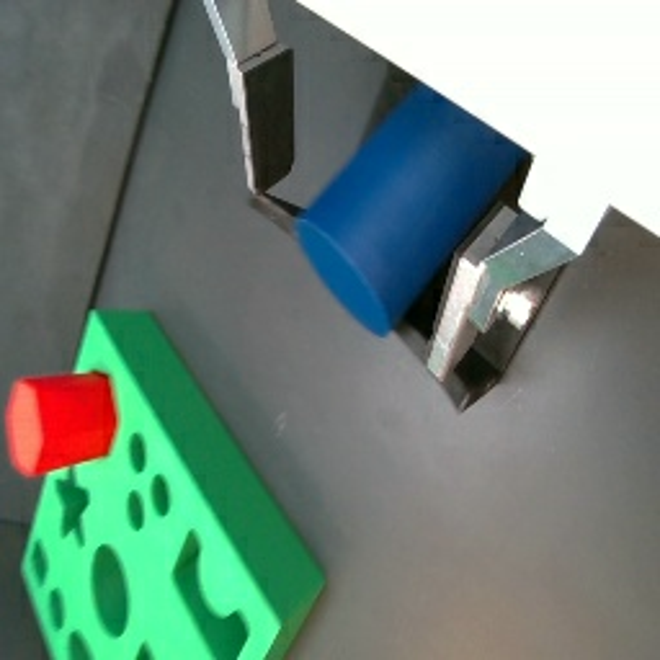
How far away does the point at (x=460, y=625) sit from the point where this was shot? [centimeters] 21.5 cm
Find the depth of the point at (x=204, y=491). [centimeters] 25.4 cm
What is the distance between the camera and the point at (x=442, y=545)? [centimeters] 22.0 cm
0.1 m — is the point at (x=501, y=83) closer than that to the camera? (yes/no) Yes
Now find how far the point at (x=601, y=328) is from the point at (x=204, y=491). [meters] 0.226 m
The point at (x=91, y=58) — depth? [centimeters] 32.7 cm
